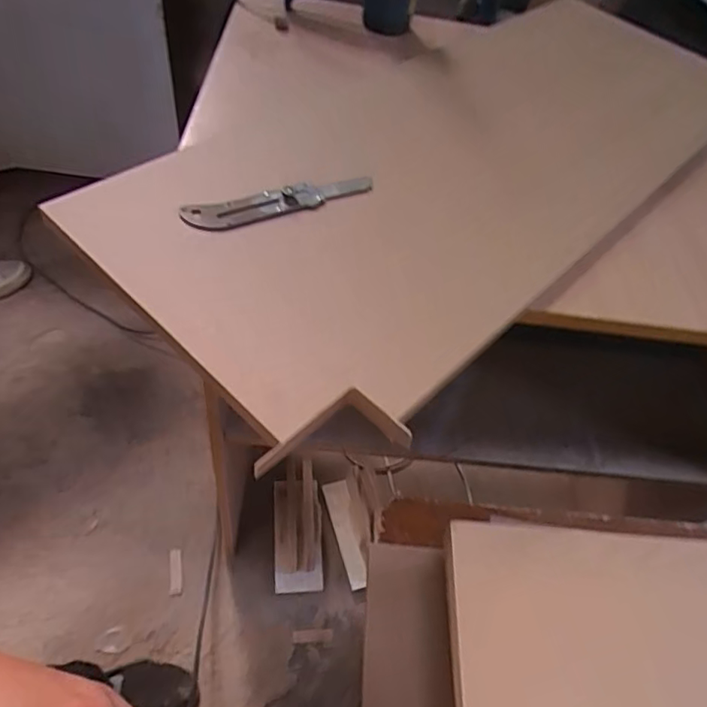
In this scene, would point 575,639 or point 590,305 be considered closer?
point 575,639

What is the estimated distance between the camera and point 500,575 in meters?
0.465

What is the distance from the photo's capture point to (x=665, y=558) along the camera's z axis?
48.5 cm

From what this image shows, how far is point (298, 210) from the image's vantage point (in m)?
0.539

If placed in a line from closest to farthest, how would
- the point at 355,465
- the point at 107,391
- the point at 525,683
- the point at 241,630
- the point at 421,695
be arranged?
the point at 525,683 → the point at 421,695 → the point at 241,630 → the point at 355,465 → the point at 107,391

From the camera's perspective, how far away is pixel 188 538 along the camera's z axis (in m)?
1.183

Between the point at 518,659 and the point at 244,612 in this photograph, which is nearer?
the point at 518,659

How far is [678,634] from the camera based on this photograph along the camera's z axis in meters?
0.465

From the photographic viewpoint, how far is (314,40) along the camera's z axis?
2.652 ft

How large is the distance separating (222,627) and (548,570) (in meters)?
0.844

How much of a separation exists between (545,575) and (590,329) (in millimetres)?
221

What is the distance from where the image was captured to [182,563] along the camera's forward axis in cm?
117.0

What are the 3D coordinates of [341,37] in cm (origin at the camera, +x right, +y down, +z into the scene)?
(-1.7, -45.5, 82.6)

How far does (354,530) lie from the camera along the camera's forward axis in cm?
123.0

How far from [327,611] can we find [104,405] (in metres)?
0.713

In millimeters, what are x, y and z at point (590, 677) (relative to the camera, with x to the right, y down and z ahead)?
(184, 252, 448)

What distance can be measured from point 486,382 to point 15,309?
127.6 centimetres

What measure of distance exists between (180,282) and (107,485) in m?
0.813

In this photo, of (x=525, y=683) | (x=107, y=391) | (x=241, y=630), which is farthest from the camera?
(x=107, y=391)

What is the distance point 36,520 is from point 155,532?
0.804 ft

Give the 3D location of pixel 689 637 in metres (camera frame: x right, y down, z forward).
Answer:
(0.271, 0.229, 0.464)

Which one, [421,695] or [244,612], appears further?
[244,612]

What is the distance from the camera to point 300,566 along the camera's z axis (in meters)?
1.178
